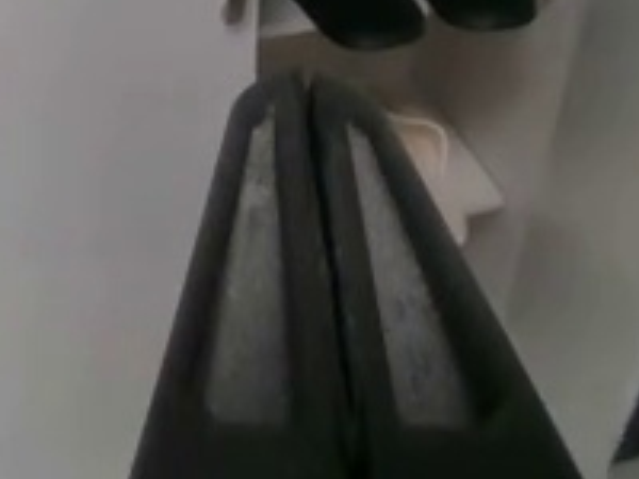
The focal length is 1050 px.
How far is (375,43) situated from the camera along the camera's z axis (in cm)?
60.3

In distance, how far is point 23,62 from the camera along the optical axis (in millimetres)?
494

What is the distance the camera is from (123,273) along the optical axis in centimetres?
62.0

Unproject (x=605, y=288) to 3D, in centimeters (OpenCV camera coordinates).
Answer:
(17.7, 2.9, 68.5)

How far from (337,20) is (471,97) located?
23.5cm

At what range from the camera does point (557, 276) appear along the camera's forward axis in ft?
2.449

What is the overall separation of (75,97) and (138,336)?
0.197m

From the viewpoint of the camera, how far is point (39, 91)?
1.669 ft

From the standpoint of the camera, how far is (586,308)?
0.714 metres

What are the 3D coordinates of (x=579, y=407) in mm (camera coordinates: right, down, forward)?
(176, 113, 753)

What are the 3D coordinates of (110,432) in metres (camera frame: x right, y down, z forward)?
(-0.145, 0.131, 0.725)

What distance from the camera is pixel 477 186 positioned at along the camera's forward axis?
0.807m

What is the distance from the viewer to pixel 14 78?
1.635ft

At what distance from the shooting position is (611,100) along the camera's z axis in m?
0.630
